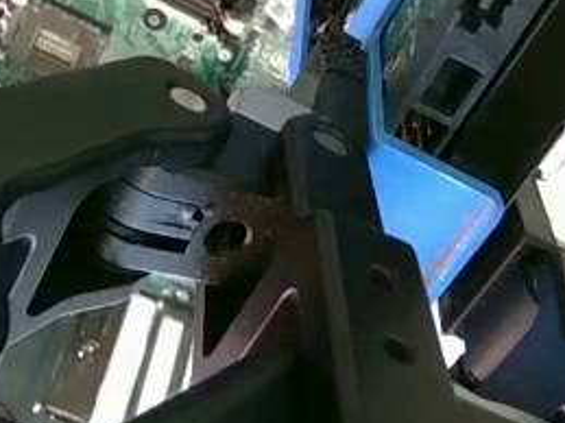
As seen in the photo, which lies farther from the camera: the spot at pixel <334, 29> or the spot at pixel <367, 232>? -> spot at pixel <334, 29>
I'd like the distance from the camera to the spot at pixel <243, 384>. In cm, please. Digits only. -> 7.8
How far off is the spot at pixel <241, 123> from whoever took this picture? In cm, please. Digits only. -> 12.2
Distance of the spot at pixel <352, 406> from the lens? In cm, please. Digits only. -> 7.2
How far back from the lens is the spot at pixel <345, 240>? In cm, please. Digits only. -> 9.3
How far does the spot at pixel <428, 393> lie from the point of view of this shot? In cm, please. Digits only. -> 7.7
